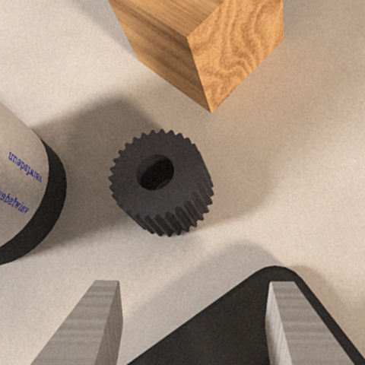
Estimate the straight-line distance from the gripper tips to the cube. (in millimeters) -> roughly 83 mm
